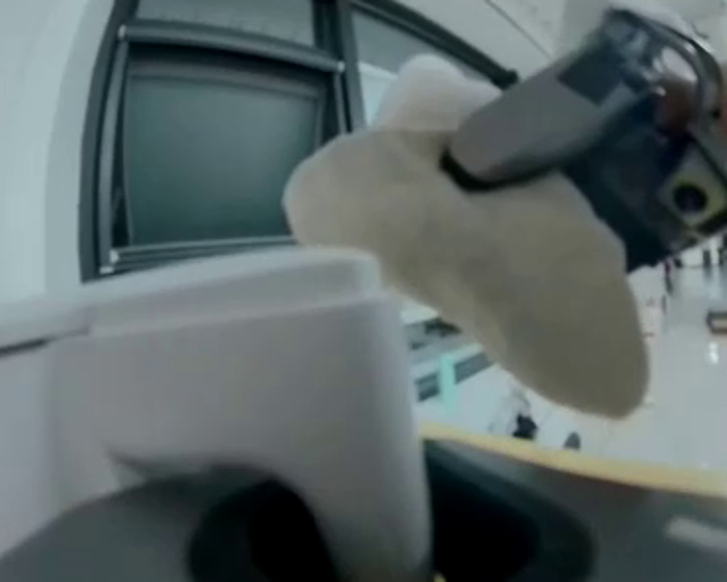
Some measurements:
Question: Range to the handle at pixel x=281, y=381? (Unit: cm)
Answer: Roughly 6.5 cm

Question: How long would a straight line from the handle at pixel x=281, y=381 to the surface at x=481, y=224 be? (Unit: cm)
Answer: Roughly 7.4 cm

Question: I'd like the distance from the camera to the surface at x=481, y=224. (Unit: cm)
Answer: Roughly 9.0 cm

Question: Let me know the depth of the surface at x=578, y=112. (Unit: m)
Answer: Roughly 0.078 m

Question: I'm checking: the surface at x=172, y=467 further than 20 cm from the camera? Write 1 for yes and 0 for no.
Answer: 0

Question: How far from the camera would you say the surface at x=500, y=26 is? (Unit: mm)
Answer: Roughly 1582 mm

